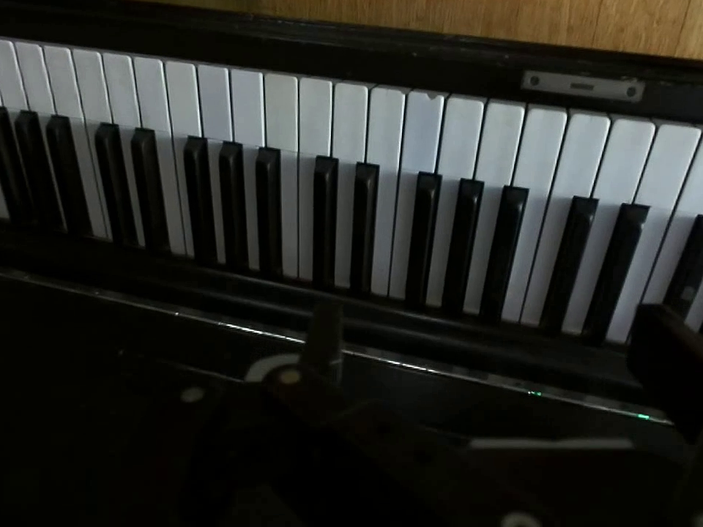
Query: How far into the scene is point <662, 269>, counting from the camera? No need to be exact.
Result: Approximately 13 inches.
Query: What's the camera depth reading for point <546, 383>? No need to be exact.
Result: About 14 inches from the camera.
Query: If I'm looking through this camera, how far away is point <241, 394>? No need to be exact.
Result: I'd say 5 inches.
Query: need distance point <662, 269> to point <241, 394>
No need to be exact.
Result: ~12 inches
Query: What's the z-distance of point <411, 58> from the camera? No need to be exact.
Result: Estimated at 13 inches.
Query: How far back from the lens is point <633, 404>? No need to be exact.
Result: Roughly 13 inches from the viewpoint.
